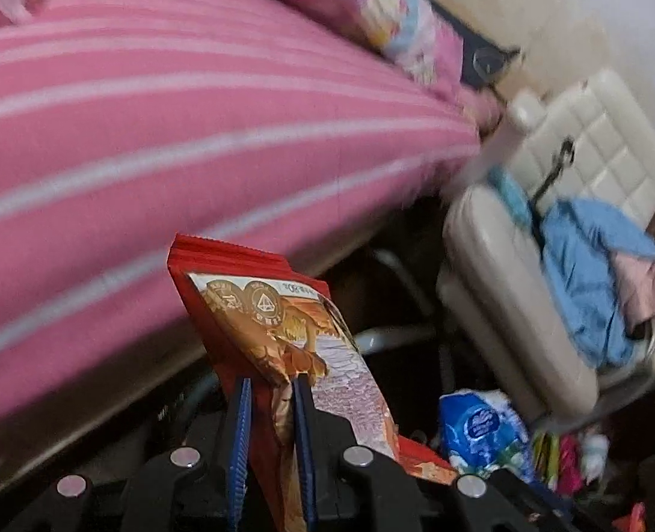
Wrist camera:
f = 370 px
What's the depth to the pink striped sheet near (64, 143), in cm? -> 16.2 cm
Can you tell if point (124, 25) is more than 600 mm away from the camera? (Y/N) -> N
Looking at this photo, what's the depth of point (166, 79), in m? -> 0.237 m
